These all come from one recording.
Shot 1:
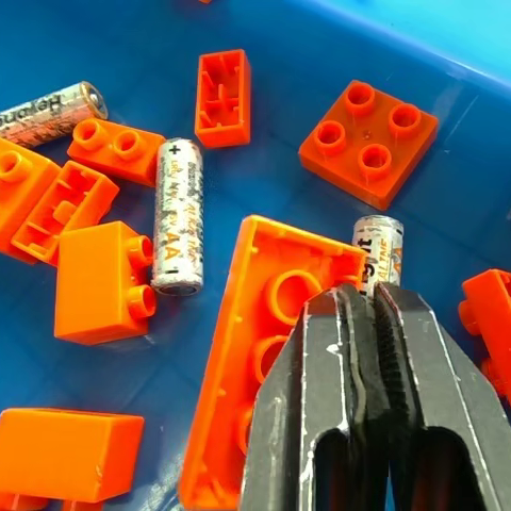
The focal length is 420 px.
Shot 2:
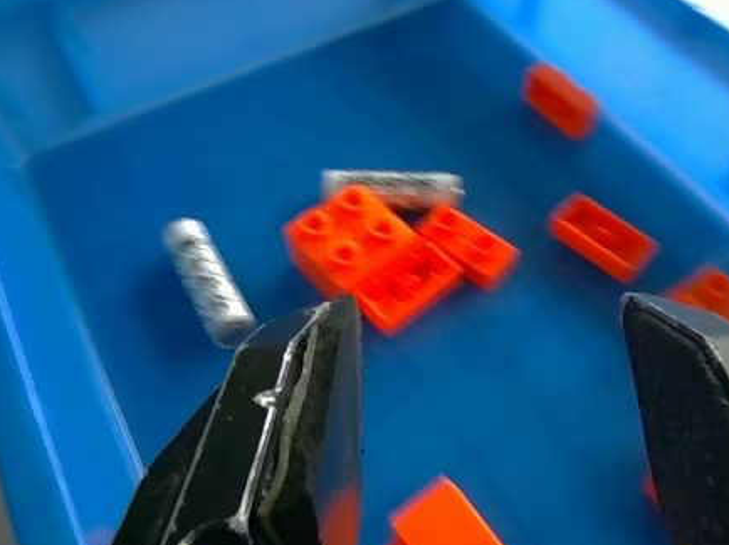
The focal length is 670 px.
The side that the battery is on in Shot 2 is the left.
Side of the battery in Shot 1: left.
